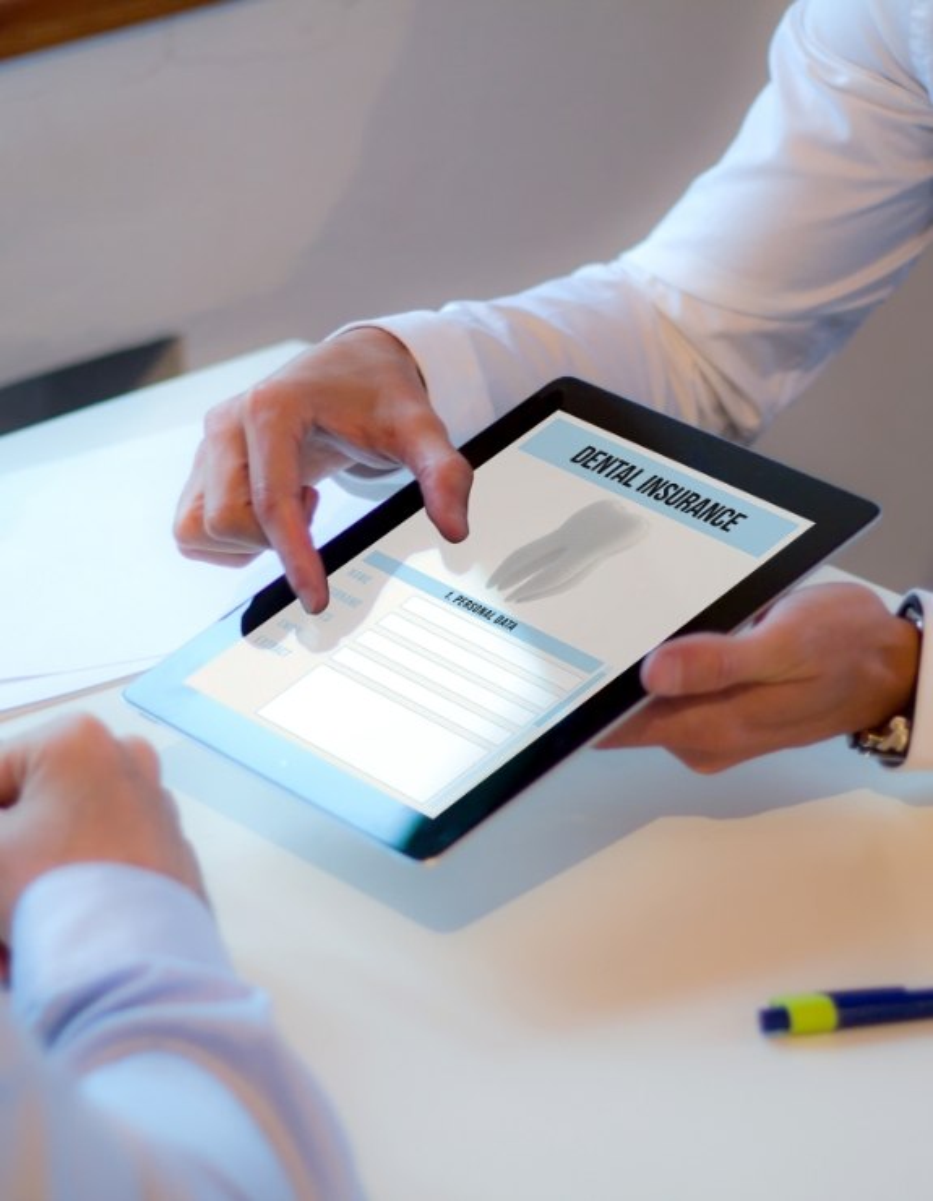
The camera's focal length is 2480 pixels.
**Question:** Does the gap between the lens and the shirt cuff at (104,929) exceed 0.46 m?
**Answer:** yes

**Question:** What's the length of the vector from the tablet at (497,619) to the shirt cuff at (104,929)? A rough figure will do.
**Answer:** 0.27 m

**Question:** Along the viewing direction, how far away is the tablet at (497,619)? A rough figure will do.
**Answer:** 1.07 m

